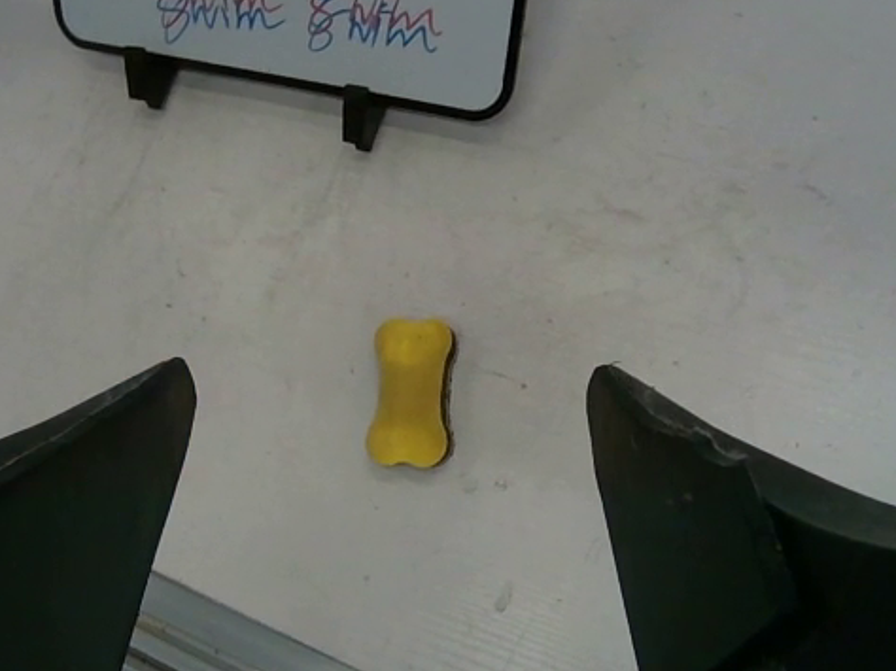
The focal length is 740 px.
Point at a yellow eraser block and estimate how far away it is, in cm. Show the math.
Location: (409, 431)
Edges: (407, 463), (415, 319)
Size in pixels = √((415 - 407)² + (463 - 319)²) = 144 px
Actual size ≈ 7.0 cm
Distance = focal length · actual size / size in pixels = 740 · 7.0 / 144 = 36.0 cm
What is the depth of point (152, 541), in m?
0.130
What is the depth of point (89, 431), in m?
0.106
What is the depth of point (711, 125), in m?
0.375
